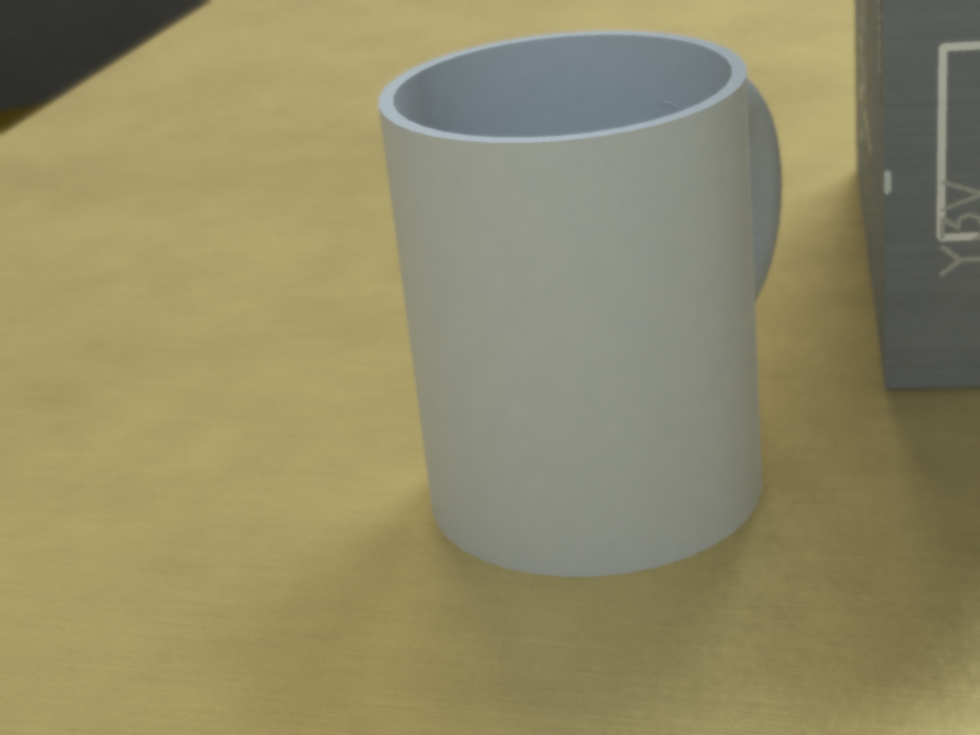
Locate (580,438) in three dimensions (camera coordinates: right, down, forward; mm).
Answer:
(18, 15, 358)

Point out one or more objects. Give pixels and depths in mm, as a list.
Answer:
- mug (585,293): 344 mm

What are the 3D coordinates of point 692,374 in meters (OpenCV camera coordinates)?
(0.041, 0.001, 0.359)

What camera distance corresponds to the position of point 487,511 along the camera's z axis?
375 millimetres

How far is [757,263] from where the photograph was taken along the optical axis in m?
0.43

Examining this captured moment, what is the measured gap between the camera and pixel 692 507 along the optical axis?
37.1 cm

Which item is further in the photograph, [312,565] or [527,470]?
[312,565]

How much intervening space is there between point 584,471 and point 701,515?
0.03m

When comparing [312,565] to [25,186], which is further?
[25,186]

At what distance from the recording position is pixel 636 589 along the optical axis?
36.6 cm

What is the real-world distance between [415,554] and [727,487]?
70mm

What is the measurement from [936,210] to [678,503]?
102 mm

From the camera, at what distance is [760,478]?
1.293ft

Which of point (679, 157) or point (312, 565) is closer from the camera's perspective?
point (679, 157)

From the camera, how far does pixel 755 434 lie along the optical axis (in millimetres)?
385

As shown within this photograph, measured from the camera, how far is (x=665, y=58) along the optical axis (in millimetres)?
389

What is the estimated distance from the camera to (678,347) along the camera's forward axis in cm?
35.4

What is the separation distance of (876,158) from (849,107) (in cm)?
19.7
